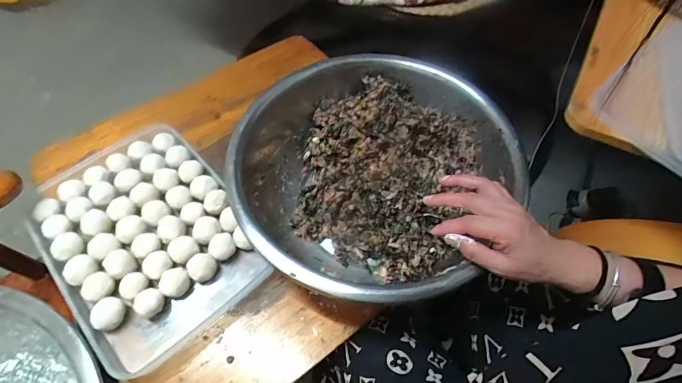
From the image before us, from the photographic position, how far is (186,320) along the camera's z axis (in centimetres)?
50.7

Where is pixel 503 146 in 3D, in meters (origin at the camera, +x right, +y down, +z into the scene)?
(0.224, -0.062, 0.518)

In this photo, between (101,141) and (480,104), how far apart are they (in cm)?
66.5

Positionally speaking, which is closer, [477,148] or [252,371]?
[252,371]

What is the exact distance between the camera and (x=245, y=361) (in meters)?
0.49

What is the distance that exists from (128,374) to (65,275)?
0.17m

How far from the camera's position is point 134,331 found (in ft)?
1.64

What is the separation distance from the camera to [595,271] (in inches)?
14.87

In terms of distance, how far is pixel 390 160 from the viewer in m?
0.56

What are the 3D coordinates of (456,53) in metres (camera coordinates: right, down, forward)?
(0.435, -0.521, 1.412)

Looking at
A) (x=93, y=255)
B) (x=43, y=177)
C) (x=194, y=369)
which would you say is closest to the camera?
(x=194, y=369)

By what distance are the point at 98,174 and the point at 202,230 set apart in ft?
0.69

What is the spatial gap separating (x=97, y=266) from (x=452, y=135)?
0.56m

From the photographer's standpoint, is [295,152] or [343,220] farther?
[295,152]

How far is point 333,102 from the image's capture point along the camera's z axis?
630 mm

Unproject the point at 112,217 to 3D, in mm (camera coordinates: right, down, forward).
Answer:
(-343, 40, 563)

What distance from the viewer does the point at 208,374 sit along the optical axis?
475 millimetres

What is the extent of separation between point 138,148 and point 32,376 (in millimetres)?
379

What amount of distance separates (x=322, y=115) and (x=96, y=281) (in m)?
0.41

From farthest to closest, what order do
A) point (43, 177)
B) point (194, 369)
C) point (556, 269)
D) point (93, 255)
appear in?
point (43, 177) > point (93, 255) > point (194, 369) > point (556, 269)

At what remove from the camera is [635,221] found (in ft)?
1.76

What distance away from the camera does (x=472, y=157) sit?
577 millimetres

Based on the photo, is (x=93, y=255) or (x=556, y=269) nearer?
(x=556, y=269)
